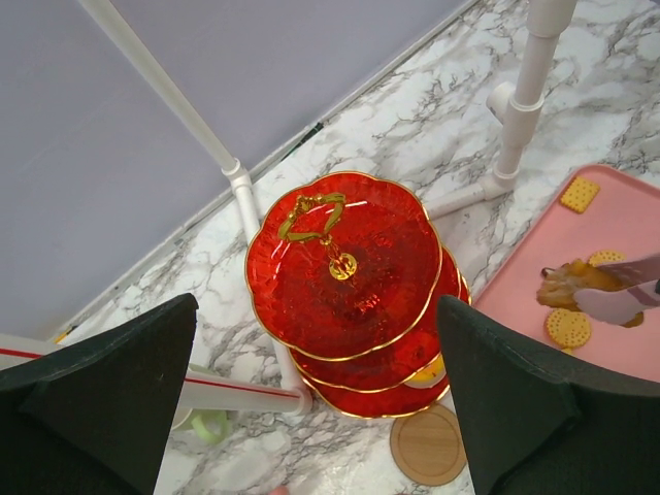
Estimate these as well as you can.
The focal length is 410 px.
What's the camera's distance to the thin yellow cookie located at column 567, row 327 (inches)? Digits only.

18.8

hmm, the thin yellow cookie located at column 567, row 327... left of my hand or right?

right

